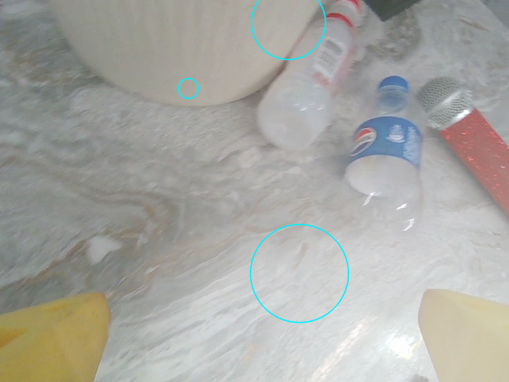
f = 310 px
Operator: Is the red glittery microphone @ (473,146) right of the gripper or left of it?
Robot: right
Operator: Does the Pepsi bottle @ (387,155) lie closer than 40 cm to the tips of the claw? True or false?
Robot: true
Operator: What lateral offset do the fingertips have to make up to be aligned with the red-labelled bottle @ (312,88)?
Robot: 3.6 cm to the right
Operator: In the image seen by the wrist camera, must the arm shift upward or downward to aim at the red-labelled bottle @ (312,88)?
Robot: up
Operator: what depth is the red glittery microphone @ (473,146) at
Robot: ~29.7 cm
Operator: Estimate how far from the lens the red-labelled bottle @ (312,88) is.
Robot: ~22.8 cm
